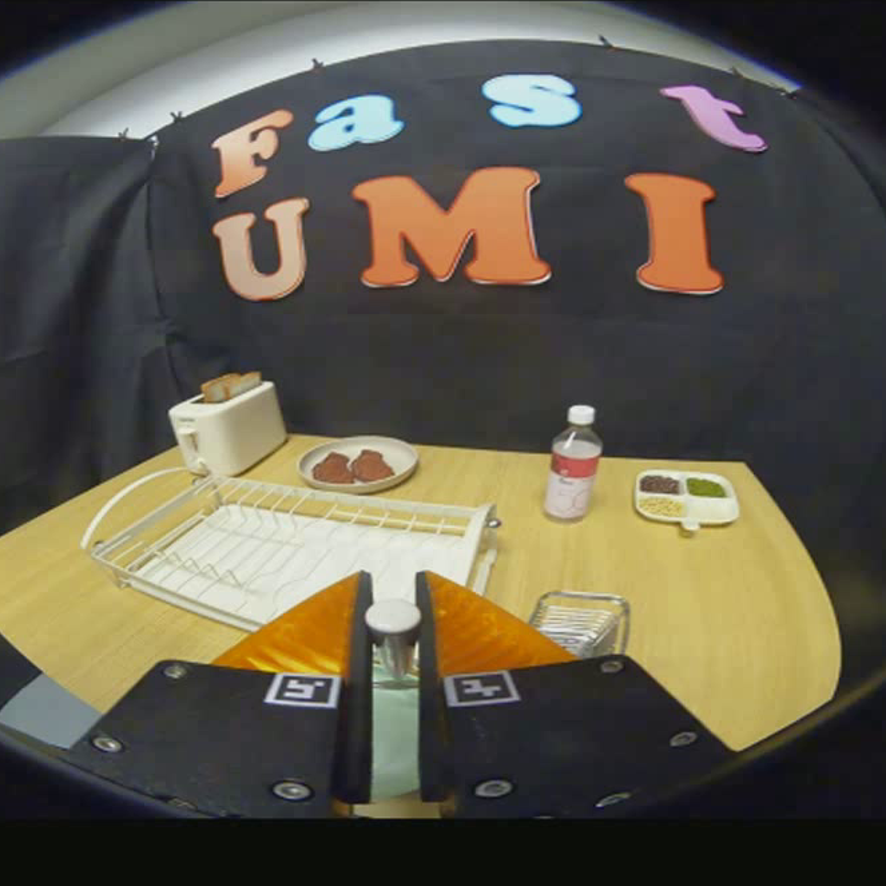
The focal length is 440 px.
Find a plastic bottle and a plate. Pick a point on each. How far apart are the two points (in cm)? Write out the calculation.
Plastic bottle: pixel (579, 448), depth: about 46.1 cm
Plate: pixel (396, 452), depth: about 73.3 cm
Difference in the image plane: about 20.0 cm
Depth difference = 73.3 - 46.1 = 27.2 cm
Distance = sqrt(difference in the image plane^2 + depth difference^2) = sqrt(20.0^2 + 27.2^2) = 33.8 cm
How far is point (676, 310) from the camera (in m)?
0.533
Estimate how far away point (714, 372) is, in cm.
54.1
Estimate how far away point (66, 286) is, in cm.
82.3
